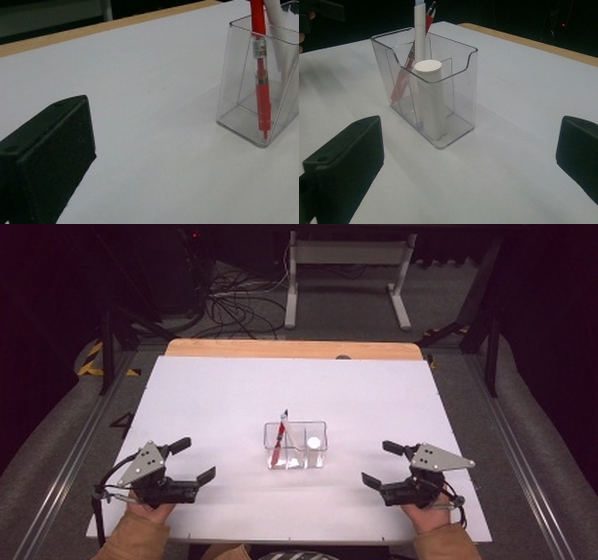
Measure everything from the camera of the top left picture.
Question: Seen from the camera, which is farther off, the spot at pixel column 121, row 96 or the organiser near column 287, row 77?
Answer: spot at pixel column 121, row 96

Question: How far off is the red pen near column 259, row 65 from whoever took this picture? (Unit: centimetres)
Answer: 19.4

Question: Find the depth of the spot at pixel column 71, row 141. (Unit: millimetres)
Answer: 83

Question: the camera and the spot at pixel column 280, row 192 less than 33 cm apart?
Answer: Yes

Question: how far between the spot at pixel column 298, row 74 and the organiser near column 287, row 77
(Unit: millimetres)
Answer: 19

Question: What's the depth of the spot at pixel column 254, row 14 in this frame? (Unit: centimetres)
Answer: 21.4

